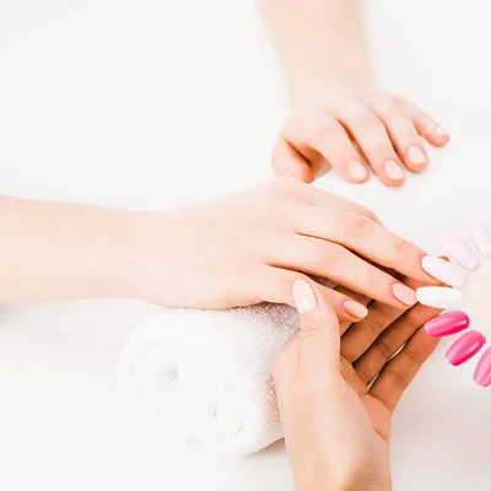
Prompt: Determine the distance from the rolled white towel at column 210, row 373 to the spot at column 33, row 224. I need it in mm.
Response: roughly 160 mm

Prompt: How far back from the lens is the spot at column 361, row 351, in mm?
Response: roughly 721 mm

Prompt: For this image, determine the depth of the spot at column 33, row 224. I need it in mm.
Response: roughly 757 mm

